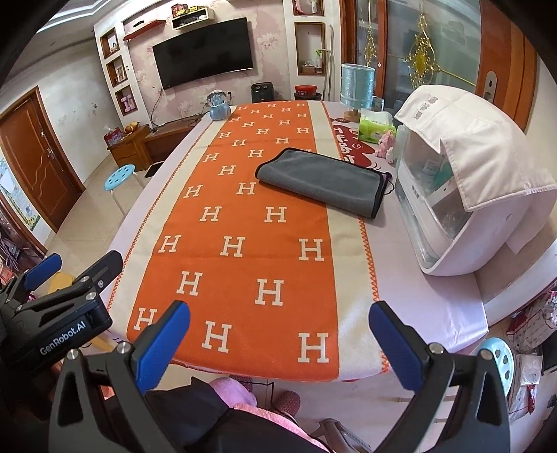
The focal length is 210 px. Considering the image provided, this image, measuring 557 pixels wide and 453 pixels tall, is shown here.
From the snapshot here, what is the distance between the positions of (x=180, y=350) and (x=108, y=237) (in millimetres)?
1916

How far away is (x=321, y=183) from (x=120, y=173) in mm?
1639

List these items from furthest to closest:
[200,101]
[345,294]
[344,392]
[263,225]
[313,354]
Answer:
1. [200,101]
2. [344,392]
3. [263,225]
4. [345,294]
5. [313,354]

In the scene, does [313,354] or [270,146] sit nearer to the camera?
[313,354]

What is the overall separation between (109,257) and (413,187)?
16.99 inches

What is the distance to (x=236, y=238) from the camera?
418 mm

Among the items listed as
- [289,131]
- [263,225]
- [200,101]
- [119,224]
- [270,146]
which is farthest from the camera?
[200,101]

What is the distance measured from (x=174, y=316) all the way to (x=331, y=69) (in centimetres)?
233.4

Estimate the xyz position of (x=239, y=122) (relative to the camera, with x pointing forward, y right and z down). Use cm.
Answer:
(81.5, -17.4, -51.0)

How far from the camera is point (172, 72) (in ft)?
5.308

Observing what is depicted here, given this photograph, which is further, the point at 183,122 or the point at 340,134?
the point at 183,122

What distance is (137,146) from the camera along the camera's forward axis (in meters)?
1.942

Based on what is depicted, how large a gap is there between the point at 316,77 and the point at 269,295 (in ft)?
7.285

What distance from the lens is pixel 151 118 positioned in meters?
2.103

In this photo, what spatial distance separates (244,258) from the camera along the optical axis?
15.21 inches

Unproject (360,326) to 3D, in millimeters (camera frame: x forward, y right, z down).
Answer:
(291, 124, 134)

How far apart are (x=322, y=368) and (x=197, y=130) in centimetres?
97.9

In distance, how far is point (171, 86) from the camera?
1.763 metres

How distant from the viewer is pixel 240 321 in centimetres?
31.3

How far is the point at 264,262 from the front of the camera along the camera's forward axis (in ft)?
1.240

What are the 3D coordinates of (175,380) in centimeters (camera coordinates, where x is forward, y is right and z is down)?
(83.4, -54.4, 73.7)

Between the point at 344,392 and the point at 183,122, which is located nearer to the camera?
the point at 344,392

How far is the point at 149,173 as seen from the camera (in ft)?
6.890
